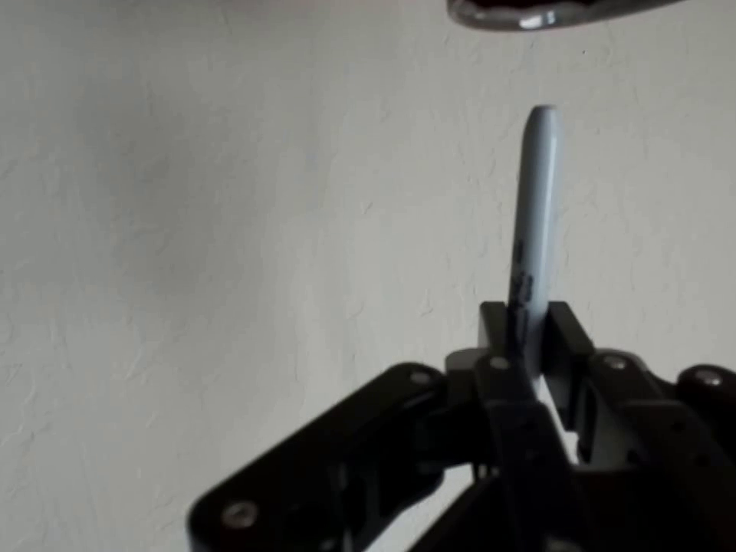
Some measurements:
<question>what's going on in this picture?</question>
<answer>a black robotic gripper is holding a light grey marker over a pale textured surface, with part of a dark, shiny-rimmed object at the top edge.</answer>
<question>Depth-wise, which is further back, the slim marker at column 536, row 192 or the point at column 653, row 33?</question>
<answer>point at column 653, row 33</answer>
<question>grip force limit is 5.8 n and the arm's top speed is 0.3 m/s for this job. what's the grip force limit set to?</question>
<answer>5.8 n</answer>
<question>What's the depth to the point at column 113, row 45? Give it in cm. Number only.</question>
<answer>25.6</answer>
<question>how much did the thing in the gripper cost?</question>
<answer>can't tell from a photo</answer>
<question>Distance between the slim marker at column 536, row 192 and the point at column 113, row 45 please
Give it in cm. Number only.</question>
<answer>20.7</answer>
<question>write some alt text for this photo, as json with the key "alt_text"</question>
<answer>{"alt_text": "black gripper jaws holding a light grey marker above a pale, textured surface"}</answer>
